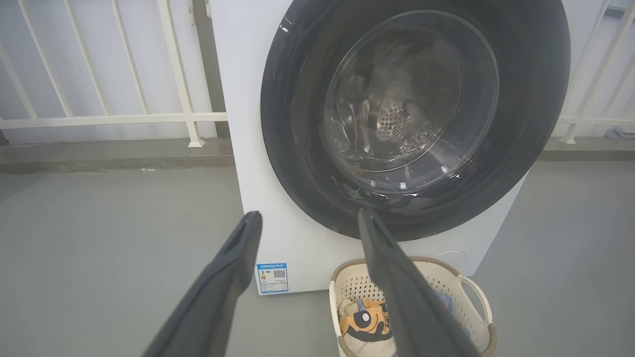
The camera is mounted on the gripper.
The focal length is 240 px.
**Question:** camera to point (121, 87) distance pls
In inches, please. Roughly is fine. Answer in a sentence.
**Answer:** Point (121, 87) sits 40 in from the camera.

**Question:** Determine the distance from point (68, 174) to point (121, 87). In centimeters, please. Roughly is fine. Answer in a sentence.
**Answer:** Taking depth into account, point (68, 174) and point (121, 87) are 50 cm apart.

